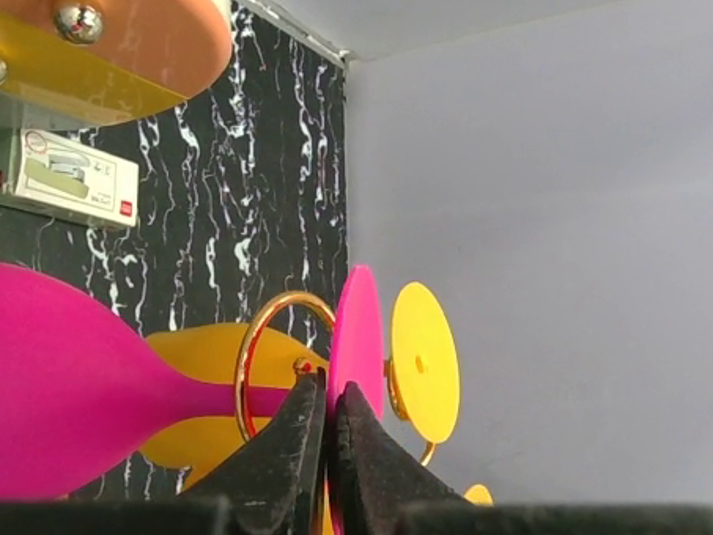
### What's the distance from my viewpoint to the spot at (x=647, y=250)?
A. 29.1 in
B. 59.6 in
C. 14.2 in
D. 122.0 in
A

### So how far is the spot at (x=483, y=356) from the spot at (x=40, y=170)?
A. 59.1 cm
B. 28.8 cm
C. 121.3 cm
A

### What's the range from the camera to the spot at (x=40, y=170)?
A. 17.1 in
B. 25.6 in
A

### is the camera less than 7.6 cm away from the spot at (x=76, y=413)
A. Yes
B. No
B

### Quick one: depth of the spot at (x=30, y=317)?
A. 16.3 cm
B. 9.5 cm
A

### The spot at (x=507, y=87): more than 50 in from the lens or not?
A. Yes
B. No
B

